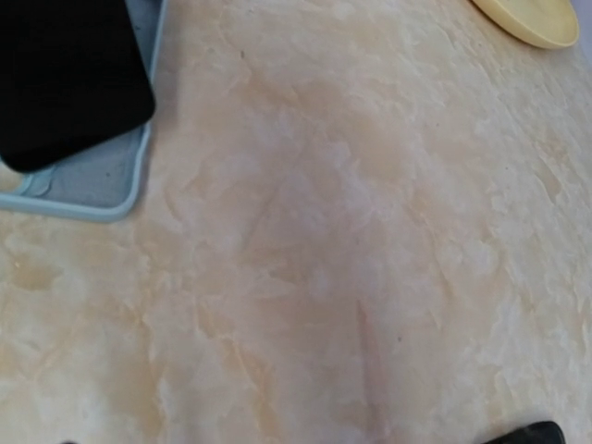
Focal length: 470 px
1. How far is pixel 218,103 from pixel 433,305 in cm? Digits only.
16.5
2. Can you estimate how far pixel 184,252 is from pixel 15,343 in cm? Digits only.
8.3
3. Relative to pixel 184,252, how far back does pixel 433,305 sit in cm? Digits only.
4.8
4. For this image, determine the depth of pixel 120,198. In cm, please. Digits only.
20.6
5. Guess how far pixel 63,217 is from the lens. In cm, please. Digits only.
19.4
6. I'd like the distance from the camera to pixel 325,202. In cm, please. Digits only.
25.6
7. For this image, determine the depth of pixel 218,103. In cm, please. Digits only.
25.1
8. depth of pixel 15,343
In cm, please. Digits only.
16.8
